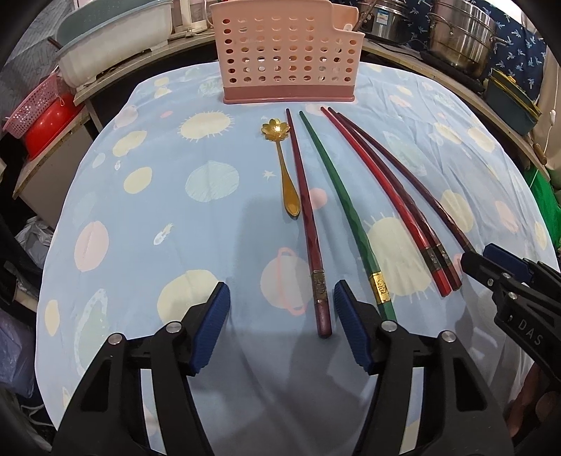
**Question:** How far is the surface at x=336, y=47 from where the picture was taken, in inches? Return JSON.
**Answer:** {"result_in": 7.4}

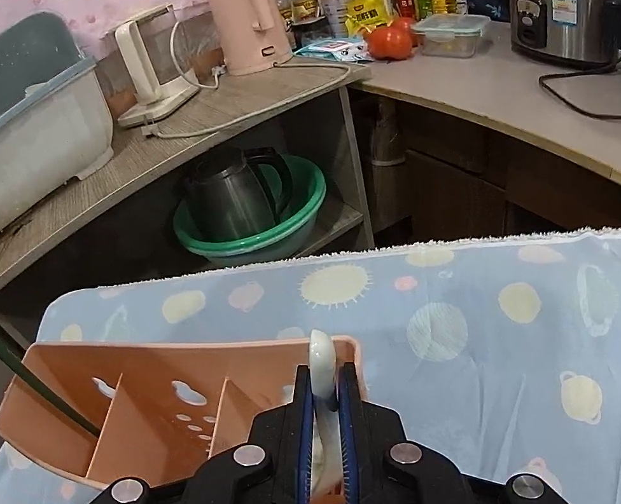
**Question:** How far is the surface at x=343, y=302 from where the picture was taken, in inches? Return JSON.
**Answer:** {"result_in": 12.9}

